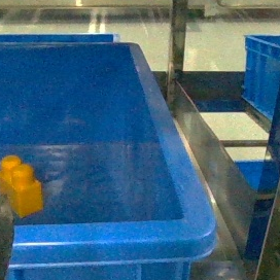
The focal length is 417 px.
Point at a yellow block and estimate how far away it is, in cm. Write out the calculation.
Location: (19, 185)
Edges: (2, 159), (35, 213)
Size in pixels = √((35 - 2)² + (213 - 159)²) = 63 px
True size ≈ 7.8 cm
Depth = focal length · true size / size in pixels = 417 · 7.8 / 63 = 51.6 cm
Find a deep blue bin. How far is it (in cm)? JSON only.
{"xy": [115, 238], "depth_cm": 20.7}
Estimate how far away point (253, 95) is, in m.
1.040
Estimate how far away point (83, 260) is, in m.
0.205
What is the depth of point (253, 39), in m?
1.027
